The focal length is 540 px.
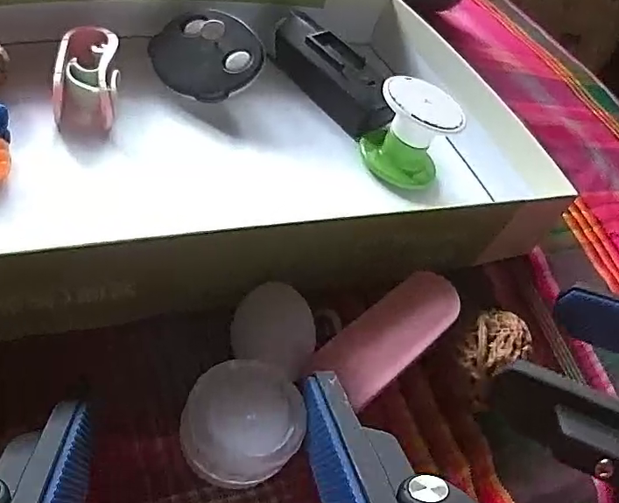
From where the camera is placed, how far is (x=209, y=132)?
193mm

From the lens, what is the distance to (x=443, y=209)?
149mm

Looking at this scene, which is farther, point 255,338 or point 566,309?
point 566,309

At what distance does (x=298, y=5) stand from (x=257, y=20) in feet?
0.073

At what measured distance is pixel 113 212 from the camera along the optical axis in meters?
0.156

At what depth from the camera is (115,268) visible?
4.41 inches

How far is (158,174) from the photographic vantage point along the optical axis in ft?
0.562

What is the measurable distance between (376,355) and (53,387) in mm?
80

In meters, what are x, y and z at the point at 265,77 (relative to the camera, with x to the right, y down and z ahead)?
(-0.017, -0.076, 0.228)

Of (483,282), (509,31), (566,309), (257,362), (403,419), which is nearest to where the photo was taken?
(257,362)

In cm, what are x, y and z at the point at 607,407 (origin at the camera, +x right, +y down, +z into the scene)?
(7.3, 3.6, 11.2)

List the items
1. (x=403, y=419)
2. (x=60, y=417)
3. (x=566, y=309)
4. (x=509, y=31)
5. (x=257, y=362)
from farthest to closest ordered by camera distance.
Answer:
(x=509, y=31) → (x=566, y=309) → (x=403, y=419) → (x=257, y=362) → (x=60, y=417)

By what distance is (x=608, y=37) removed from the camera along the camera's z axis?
0.810 metres

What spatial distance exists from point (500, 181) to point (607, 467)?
0.454 ft

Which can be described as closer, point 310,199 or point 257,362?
point 257,362

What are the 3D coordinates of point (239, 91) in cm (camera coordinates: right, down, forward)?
(-2.5, -6.1, 19.7)

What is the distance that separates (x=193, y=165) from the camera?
7.06 inches

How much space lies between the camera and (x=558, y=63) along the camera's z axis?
401mm

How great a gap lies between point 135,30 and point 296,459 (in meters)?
0.188

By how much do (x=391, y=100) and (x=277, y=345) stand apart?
104 millimetres

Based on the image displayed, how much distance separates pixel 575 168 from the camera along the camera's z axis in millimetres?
283

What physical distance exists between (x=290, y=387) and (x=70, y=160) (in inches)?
4.10

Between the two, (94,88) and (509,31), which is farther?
(509,31)
